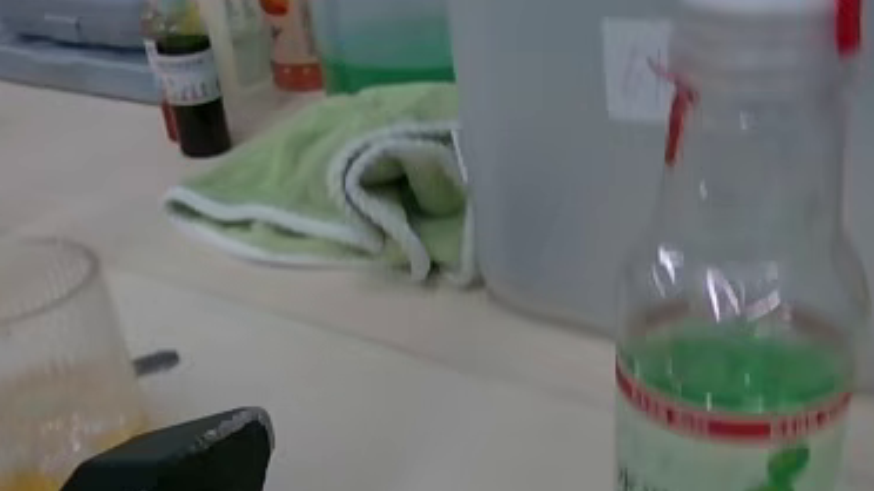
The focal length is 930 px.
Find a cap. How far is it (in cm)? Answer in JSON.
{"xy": [774, 19], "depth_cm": 18.1}
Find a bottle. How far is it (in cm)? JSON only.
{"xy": [743, 285], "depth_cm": 20.8}
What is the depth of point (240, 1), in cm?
69.0
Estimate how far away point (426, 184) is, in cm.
48.5
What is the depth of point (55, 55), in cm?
80.5
